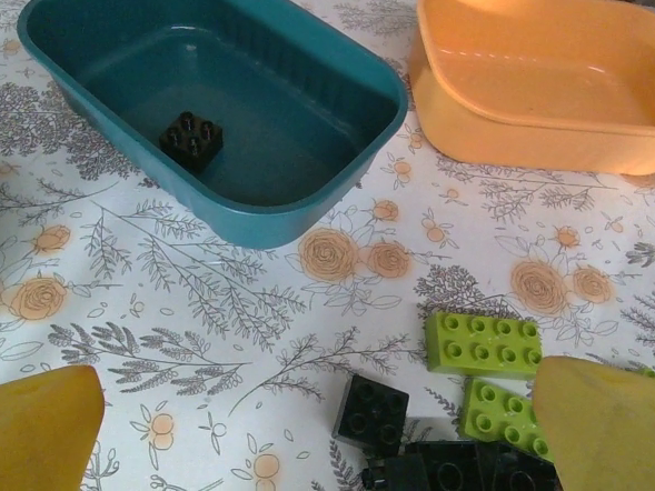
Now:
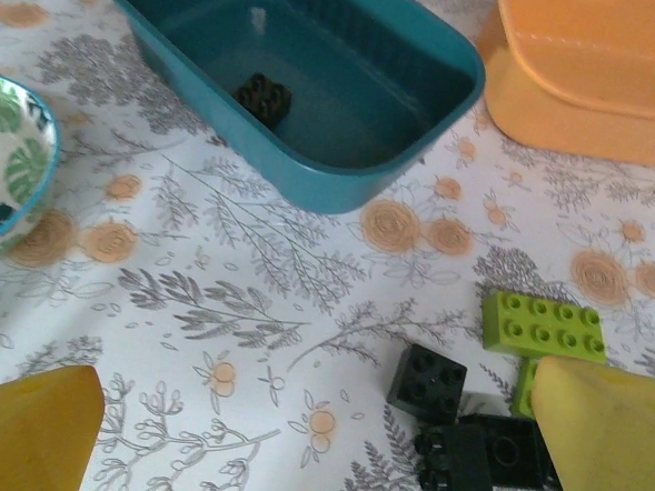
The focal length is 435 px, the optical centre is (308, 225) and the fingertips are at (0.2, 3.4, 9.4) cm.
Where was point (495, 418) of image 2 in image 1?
[438, 444]
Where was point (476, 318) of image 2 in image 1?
[419, 340]
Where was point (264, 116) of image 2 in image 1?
[194, 155]
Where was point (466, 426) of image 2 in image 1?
[409, 455]
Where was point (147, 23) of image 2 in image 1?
[64, 74]
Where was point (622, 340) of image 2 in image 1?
[563, 348]
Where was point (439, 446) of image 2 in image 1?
[381, 480]
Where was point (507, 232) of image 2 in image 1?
[446, 250]
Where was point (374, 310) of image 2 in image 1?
[315, 342]
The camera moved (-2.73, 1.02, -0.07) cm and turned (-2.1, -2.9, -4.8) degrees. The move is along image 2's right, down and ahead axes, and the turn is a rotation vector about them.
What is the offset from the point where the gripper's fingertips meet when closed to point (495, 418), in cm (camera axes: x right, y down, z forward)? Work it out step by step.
Match in image 1: (438, 444)
Lens distortion: small
Corrected for the turn = (438, 444) rotated by (2.1, 2.9, 4.8) degrees = (442, 438)
Parallax in x = 442 - 495 = -53 px
Pixels from centre = 442 - 308 = 134 px
Depth = (focal length * move right - pixels from centre * move ahead) / parallax = (435 * (-2.73) - 134 * (-0.07)) / (-53) = (-1187.55 - (-9.38)) / (-53) = -1178.17 / (-53) = 22.2 cm
Right of the camera ≈ 9.7 cm
Down from the camera ≈ 10.0 cm
From the fingertips = (right, down, depth) - fingertips = (9.7, 10.0, 22.2) - (0.2, 3.4, 9.4) = (9.5, 6.6, 12.8) cm
Between the fingers? no
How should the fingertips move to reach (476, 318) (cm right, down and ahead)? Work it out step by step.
Match in image 1: (419, 340)
Lens distortion: small
Corrected for the turn = (419, 340) rotated by (2.1, 2.9, 4.8) degrees = (432, 334)
Parallax in x = 432 - 476 = -44 px
Pixels from centre = 432 - 308 = 124 px
Depth = (focal length * move right - pixels from centre * move ahead) / parallax = (435 * (-2.73) - 124 * (-0.07)) / (-44) = (-1187.55 - (-8.68)) / (-44) = -1178.87 / (-44) = 26.8 cm
Right of the camera = (x - centre x) * depth / focal length = (476 - 308) * 26.8 / 435 = 10.4 cm
Down from the camera = (y - centre y) * depth / focal length = (318 - 225) * 26.8 / 435 = 5.7 cm
From the fingertips = (right, down, depth) - fingertips = (10.4, 5.7, 26.8) - (0.2, 3.4, 9.4) = (10.2, 2.3, 17.4) cm
Between the fingers? no
